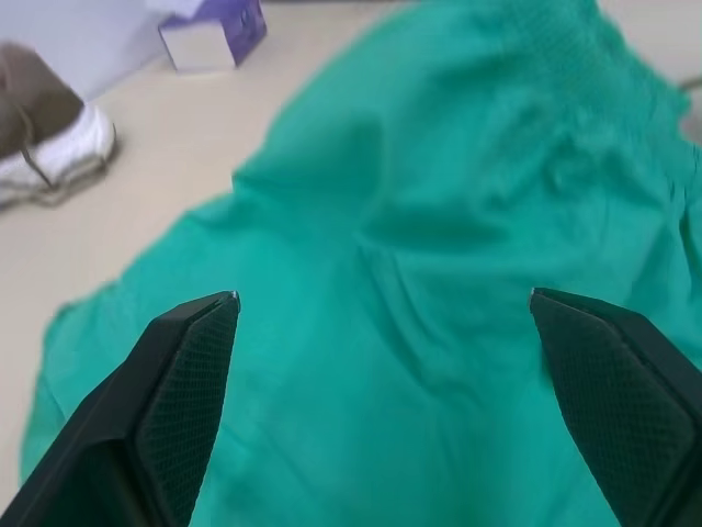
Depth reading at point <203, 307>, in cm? It's roughly 8.6 cm from the lens.
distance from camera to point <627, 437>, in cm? It's about 6.8 cm away.
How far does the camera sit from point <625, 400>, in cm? Approximately 6.8 cm.
